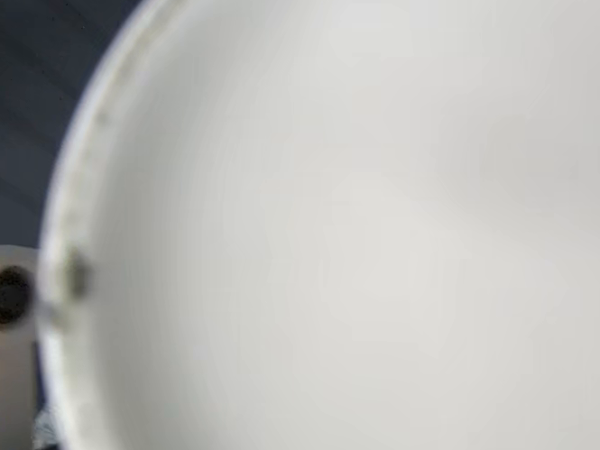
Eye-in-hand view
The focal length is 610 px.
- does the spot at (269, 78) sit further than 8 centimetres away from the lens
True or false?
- False
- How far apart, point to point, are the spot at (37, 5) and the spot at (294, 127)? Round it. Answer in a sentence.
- The spot at (37, 5) and the spot at (294, 127) are 70 centimetres apart.
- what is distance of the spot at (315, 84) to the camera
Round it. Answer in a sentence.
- Seen from the camera, the spot at (315, 84) lies at a depth of 5 centimetres.
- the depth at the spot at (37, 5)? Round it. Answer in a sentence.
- Measured from the camera, the spot at (37, 5) is 68 centimetres away.
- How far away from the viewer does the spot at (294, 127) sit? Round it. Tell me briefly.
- The depth at the spot at (294, 127) is 5 centimetres.
